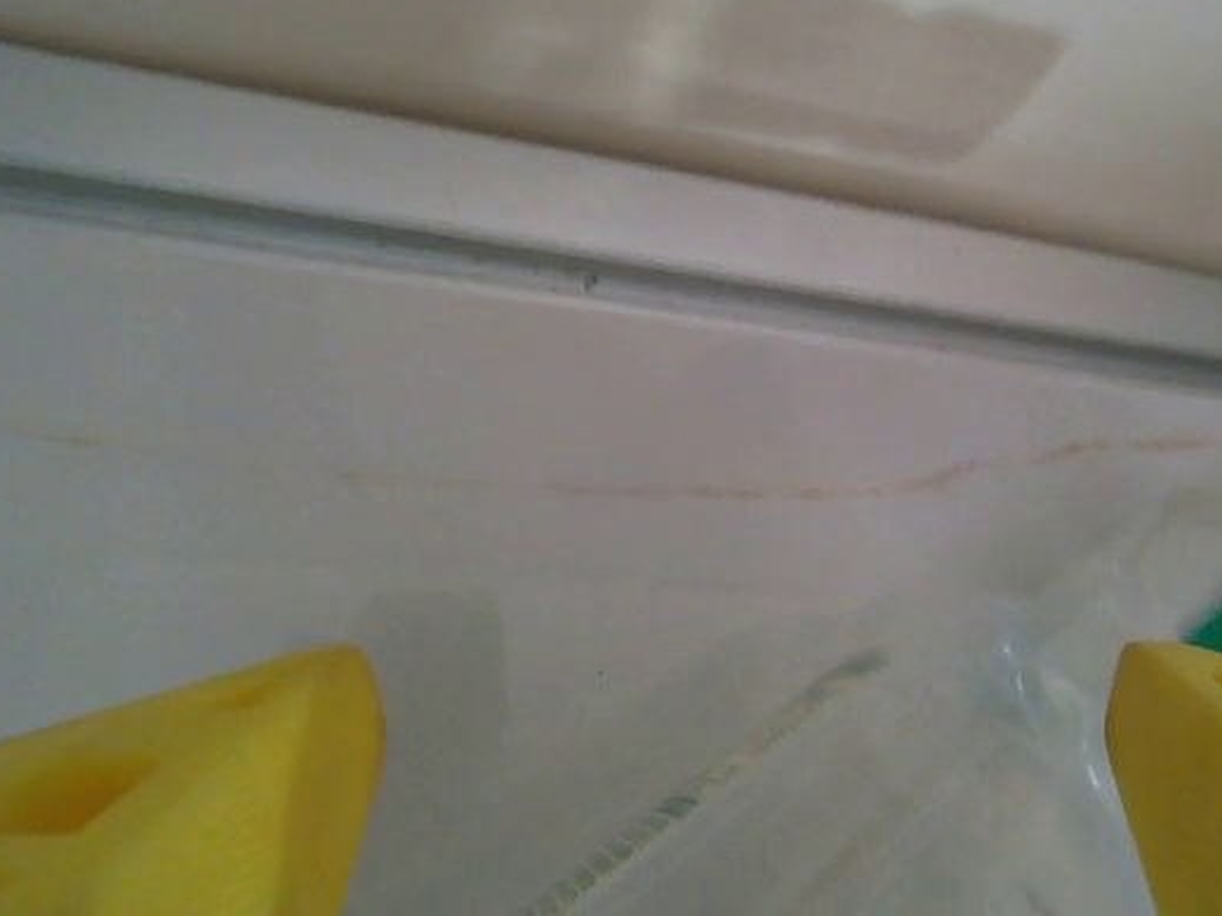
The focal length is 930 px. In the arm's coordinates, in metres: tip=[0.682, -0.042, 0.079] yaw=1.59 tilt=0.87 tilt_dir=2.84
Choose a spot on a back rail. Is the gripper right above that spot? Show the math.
Back rail: pixel (679, 234)
Where the gripper would land: (623, 699)
Error right in the image ≈ 0.008 m
Error up in the image ≈ 0.080 m
Image right, in the arm's axes = (cos(yaw), sin(yaw)) = (cos(1.59), sin(1.59)) = (-0.019, 1.000)
Image up, in the arm's axes = (-sin(yaw), cos(yaw)) = (-1.000, -0.019)
Move = error right * image right + error up * image up = 0.008 * (-0.019, 1.000) + 0.080 * (-1.000, -0.019) = (-0.080, 0.006) m
Target = tip + move = (0.682, -0.042) + (-0.080, 0.006) = (0.602, -0.036) m
Distance to move = sqrt((-0.080)^2 + 0.006^2) = 0.080 m
Lined up (within 0.02 m)? 0.080 >= 0.02, so no
